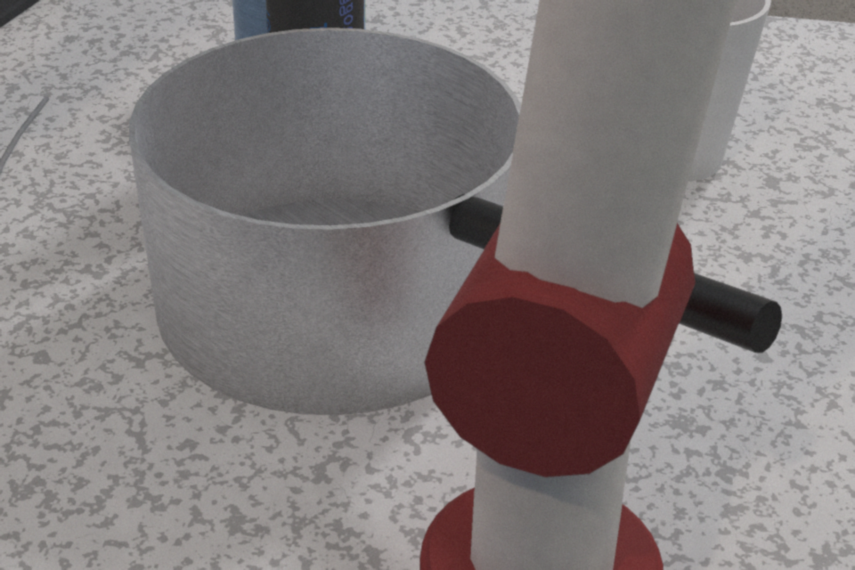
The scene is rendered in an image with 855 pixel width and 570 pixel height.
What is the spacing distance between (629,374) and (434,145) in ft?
1.23

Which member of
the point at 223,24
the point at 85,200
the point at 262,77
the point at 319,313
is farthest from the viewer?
the point at 223,24

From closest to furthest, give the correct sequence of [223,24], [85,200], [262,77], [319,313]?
[319,313] < [262,77] < [85,200] < [223,24]

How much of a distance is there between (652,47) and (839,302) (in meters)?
0.42

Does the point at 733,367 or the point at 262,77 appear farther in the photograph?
the point at 262,77

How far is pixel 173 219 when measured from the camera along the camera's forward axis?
0.68 meters

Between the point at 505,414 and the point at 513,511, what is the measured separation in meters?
0.06

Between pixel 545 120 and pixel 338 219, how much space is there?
411mm

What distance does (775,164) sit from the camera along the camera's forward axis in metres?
0.92

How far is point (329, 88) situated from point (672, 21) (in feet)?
1.41

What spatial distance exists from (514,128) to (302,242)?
15.2 cm

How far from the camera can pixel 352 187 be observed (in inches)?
34.11

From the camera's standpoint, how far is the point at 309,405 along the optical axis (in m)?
0.72

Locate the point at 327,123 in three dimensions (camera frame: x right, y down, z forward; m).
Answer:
(-0.059, -0.094, 0.841)

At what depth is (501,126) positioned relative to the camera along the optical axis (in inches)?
30.35

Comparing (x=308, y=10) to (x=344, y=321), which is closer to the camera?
(x=344, y=321)

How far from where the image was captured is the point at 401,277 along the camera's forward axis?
67.7 cm

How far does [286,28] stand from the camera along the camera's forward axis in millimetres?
864

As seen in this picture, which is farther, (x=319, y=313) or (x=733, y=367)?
(x=733, y=367)

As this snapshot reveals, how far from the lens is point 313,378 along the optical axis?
70.6 centimetres

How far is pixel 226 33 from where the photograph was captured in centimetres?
105.2

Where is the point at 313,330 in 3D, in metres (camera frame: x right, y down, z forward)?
(-0.054, 0.022, 0.687)

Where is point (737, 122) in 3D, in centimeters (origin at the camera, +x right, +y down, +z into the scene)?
(20.8, -10.9, 96.3)
